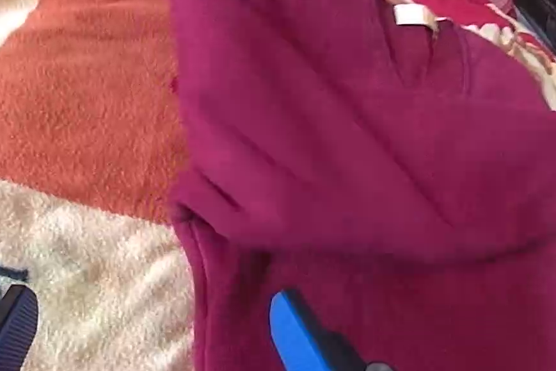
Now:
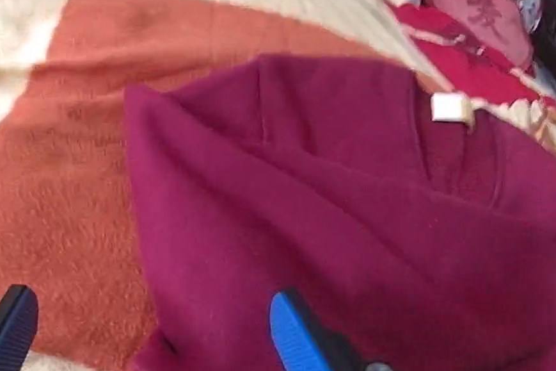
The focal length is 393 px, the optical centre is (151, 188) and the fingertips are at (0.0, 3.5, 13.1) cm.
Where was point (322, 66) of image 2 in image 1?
out of view
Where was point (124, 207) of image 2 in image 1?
[128, 83]
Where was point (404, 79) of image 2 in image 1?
out of view
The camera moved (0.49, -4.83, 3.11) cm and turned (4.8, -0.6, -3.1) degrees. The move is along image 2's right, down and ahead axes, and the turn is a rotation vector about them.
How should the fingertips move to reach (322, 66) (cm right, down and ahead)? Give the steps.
Same point in image 1: out of view, so can't triangulate
Estimated depth ≈ 20.4 cm
Right of the camera ≈ 9.9 cm
Down from the camera ≈ -7.1 cm
From the fingertips = (right, down, depth) - fingertips = (9.9, -7.1, 20.4) - (0.0, 3.5, 13.1) = (9.9, -10.6, 7.3) cm
Between the fingers? no
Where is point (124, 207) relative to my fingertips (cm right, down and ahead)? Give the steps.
Same point in image 1: (128, 83)
Lens distortion: small
Corrected for the turn = (128, 83) rotated by (-4.8, 0.6, 3.1) degrees = (137, 117)
Parallax in y = 117 - 207 = -90 px
Pixels from centre = 117 - 188 = -71 px
Depth = (focal length × move down - pixels from centre × move ahead) / parallax = (393 × (-4.83) - (-71) × 3.11) / (-90) = (-1898.19 - (-220.81)) / (-90) = -1677.38 / (-90) = 18.6 cm
Right of the camera = (x - centre x) × depth / focal length = (124 - 151) × 18.6 / 393 = -1.3 cm
Down from the camera = (y - centre y) × depth / focal length = (207 - 188) × 18.6 / 393 = 0.9 cm
From the fingertips = (right, down, depth) - fingertips = (-1.3, 0.9, 18.6) - (0.0, 3.5, 13.1) = (-1.3, -2.6, 5.5) cm
Between the fingers? no
